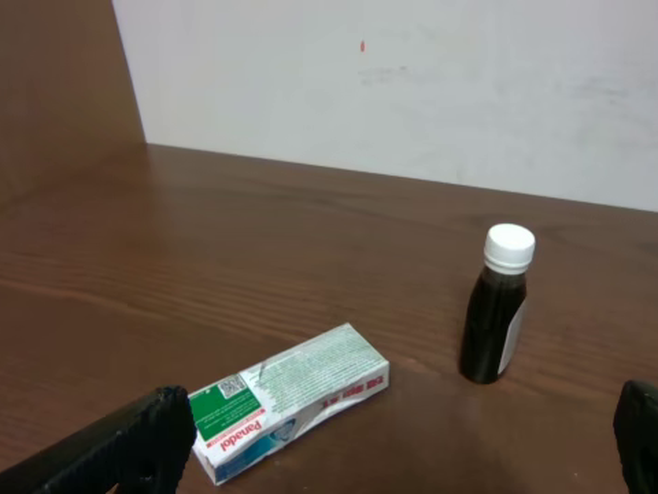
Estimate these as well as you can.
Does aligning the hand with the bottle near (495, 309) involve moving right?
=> yes
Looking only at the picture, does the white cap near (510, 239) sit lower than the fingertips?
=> No.
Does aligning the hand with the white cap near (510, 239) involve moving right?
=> yes
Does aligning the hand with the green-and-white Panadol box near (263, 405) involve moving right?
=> no
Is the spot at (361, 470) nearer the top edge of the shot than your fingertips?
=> No.
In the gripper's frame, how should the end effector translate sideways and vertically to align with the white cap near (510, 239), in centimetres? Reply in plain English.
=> The alignment correction needed for the white cap near (510, 239) in the end effector's frame is 7.1 cm to the right and 4.3 cm down.
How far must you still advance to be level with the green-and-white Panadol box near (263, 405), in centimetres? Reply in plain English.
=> The approach depth from the fingertips to the green-and-white Panadol box near (263, 405) is about 11.9 cm.
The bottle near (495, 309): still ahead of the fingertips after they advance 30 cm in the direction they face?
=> no
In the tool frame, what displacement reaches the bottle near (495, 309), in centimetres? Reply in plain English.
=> In the gripper's own frame, the offset from the fingertips to the bottle near (495, 309) is 6.6 cm to the right, 9.0 cm down and 17.0 cm forward.
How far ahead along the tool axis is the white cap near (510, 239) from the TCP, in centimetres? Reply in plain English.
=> Along the gripper's pointing direction, the white cap near (510, 239) lies ahead of the fingertips by 17.5 cm.
